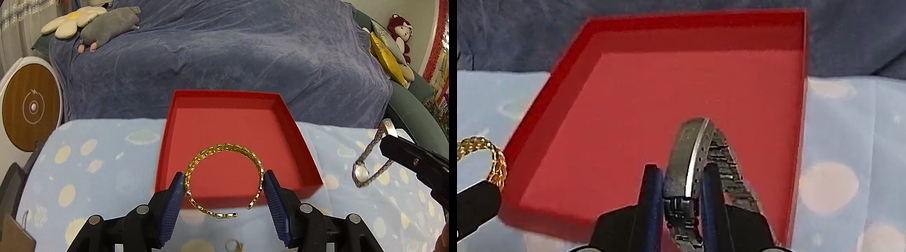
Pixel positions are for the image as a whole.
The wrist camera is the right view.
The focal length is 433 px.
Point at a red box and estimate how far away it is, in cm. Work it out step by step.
Location: (793, 100)
Edges: (520, 122), (802, 126)
Apparent size = sqrt((802 - 520)^2 + (126 - 122)^2) = 282 px
Real size ≈ 25.1 cm
Distance = focal length * real size / apparent size = 433 * 25.1 / 282 = 38.5 cm
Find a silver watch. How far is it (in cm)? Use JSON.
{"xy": [699, 145], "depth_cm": 12.2}
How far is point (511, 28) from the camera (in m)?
1.106
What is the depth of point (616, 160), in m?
0.375
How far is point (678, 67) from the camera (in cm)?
45.2
